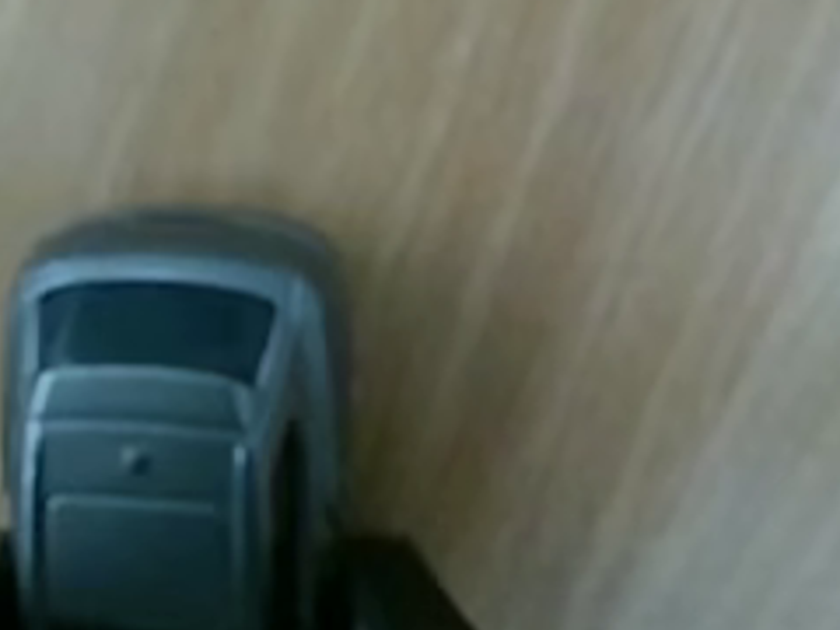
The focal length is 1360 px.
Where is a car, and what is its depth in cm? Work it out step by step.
Position in the image: (173, 334)
Edges: (21, 603), (315, 611)
Size in pixels = sqrt((315 - 21)^2 + (611 - 603)^2) = 294 px
True size: about 2.3 cm
Depth = focal length * true size / size in pixels = 1360 * 2.3 / 294 = 10.6 cm
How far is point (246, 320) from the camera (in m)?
0.103
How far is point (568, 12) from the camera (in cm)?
11.9
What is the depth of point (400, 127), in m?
0.124
